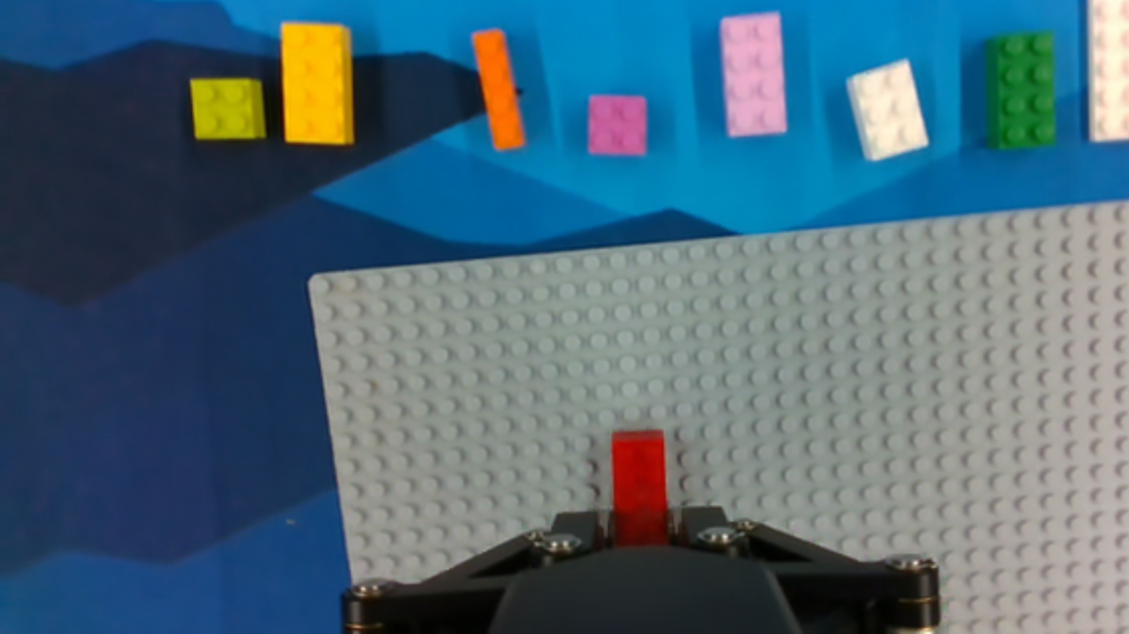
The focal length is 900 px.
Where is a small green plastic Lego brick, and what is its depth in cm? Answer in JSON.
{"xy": [1017, 53], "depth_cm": 25.6}
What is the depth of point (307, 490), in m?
0.280
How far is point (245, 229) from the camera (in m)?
0.268
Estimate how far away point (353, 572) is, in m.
0.283
